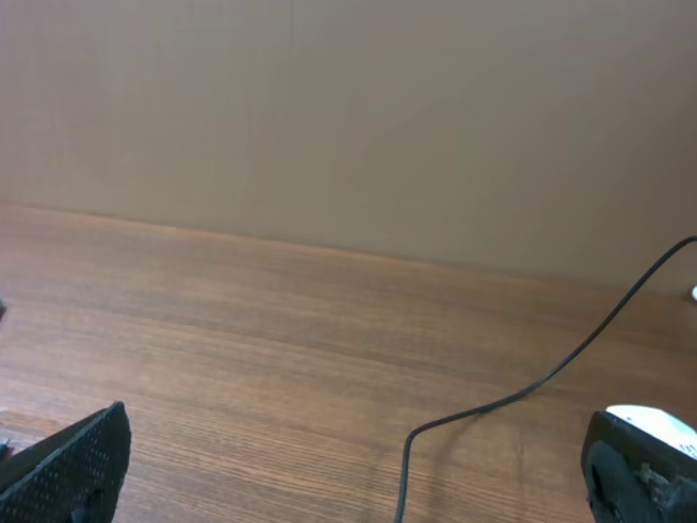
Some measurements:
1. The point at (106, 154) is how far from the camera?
0.662 meters
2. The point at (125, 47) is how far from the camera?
0.592 meters
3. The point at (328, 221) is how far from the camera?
0.634 meters
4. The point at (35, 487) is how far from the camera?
0.069 meters
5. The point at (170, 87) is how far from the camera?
0.603 meters
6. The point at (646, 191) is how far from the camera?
0.532 meters
